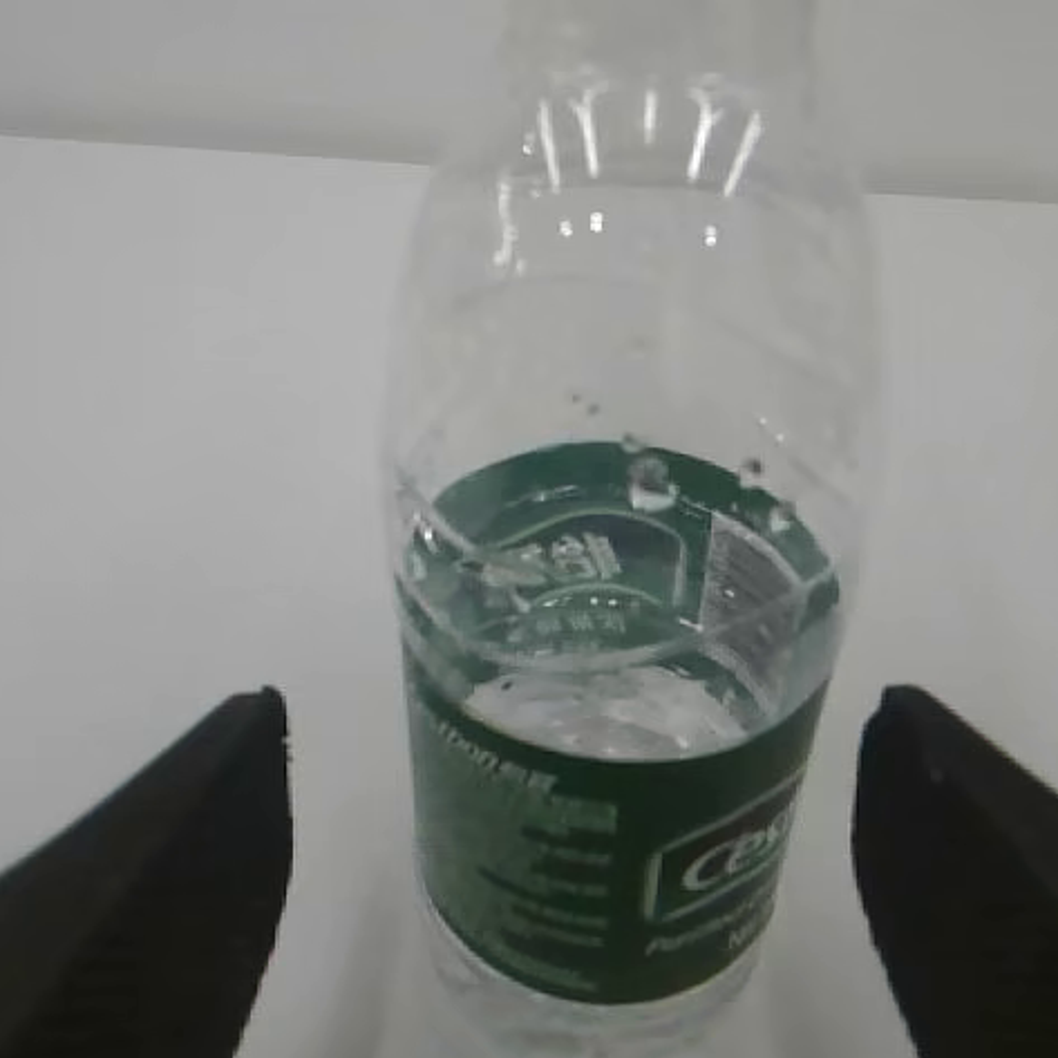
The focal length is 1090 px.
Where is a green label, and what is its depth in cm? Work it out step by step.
Location: (605, 877)
Endpoints: (407, 684), (804, 763)
Apparent size = sqrt((804 - 407)^2 + (763 - 684)^2) = 405 px
True size ≈ 5.1 cm
Depth = focal length * true size / apparent size = 1090 * 5.1 / 405 = 13.7 cm
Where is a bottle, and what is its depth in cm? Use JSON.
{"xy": [629, 419], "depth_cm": 30.9}
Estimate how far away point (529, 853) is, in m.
0.136
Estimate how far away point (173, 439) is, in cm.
29.6
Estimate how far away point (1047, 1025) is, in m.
0.080
